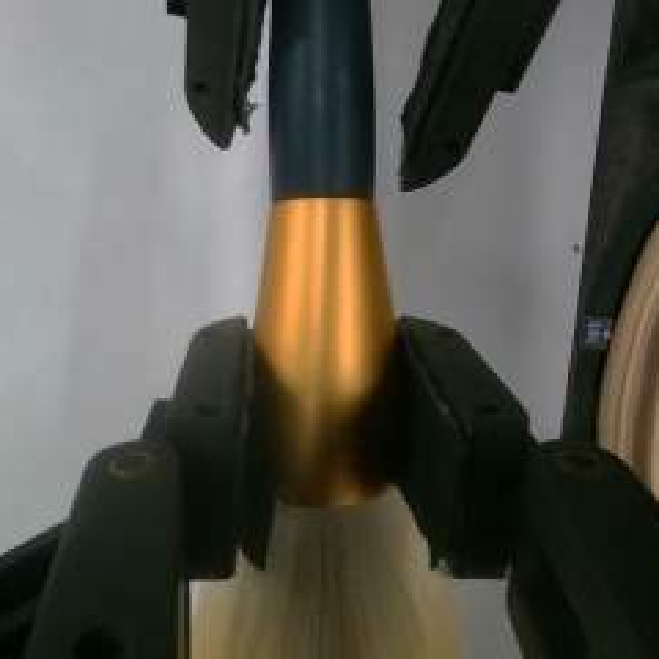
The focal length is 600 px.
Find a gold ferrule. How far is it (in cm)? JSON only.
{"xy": [325, 319], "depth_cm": 8.1}
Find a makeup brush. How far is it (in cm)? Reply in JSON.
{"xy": [344, 597], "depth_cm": 7.7}
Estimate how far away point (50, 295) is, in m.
0.161
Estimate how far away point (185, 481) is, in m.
0.068
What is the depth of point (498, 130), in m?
0.177
